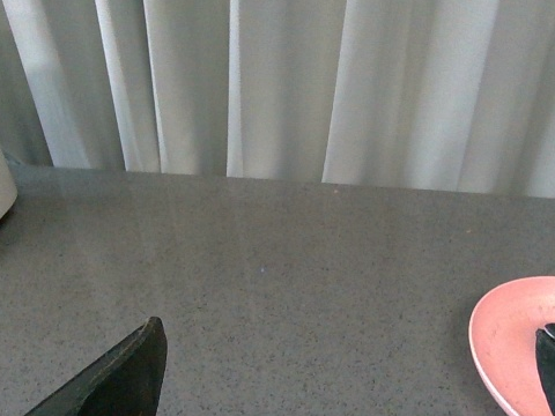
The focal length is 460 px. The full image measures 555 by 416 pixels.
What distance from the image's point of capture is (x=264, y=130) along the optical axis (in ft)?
2.320

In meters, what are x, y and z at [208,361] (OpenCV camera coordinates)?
(-0.062, 0.139, 0.412)

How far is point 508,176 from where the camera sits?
69.5 cm

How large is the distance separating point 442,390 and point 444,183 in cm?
40.0

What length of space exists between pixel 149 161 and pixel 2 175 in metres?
0.214

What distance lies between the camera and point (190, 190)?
2.413 feet

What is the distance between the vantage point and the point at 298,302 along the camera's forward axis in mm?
480

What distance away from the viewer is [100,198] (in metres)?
0.719

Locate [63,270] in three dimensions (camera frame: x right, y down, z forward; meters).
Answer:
(-0.251, 0.075, 0.549)

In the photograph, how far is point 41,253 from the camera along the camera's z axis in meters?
0.585

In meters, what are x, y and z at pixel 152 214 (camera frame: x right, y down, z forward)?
(-0.177, 0.010, 0.667)

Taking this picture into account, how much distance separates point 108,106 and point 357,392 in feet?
2.023

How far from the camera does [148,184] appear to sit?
0.763 metres

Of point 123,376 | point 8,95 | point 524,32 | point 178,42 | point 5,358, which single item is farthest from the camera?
point 8,95

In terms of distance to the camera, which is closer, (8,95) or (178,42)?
(178,42)

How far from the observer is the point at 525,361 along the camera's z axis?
15.38 inches

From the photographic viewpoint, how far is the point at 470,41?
23.23 inches

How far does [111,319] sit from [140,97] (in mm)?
380

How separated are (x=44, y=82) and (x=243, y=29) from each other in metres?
0.335

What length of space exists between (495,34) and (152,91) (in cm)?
49.1

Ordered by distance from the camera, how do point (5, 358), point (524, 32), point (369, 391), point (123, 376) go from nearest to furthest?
point (123, 376), point (369, 391), point (5, 358), point (524, 32)

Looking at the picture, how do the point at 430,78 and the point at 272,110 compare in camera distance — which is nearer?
the point at 430,78

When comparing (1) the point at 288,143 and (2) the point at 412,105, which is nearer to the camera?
(2) the point at 412,105
